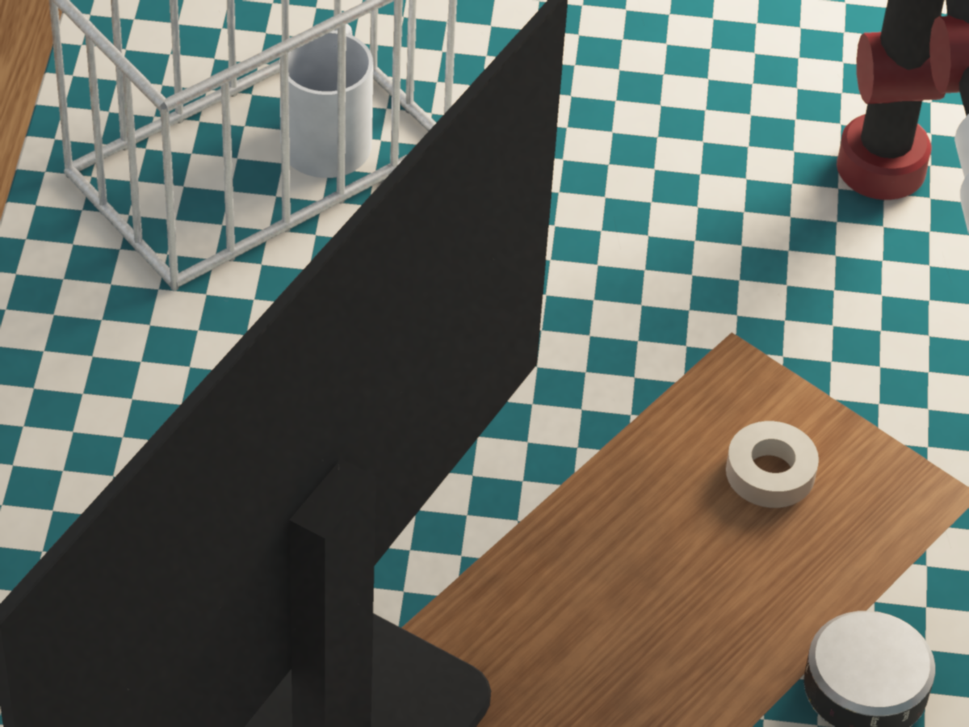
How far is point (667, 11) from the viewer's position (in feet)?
7.973

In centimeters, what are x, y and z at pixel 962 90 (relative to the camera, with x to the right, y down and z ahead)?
(33.1, -18.9, 203.0)

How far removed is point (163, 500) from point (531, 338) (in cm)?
48.0

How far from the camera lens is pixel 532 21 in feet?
5.688

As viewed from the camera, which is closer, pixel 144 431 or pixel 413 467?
pixel 413 467

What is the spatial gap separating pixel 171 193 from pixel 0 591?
1.044ft

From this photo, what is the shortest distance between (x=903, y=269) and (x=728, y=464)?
0.255 m

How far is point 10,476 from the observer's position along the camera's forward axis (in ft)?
6.840

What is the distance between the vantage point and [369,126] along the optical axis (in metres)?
2.281

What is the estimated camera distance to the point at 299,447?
1687 millimetres

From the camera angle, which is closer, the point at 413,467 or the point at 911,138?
the point at 413,467

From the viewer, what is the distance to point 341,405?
1.715m

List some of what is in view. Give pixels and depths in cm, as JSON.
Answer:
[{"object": "mug", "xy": [322, 105], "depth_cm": 223.0}]

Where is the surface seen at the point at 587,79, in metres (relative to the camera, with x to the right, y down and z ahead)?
(0.083, -0.229, 2.373)

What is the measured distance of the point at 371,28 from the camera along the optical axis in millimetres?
2323

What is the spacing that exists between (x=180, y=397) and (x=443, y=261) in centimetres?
43.4

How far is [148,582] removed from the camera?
5.171ft

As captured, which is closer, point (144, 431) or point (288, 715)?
point (288, 715)
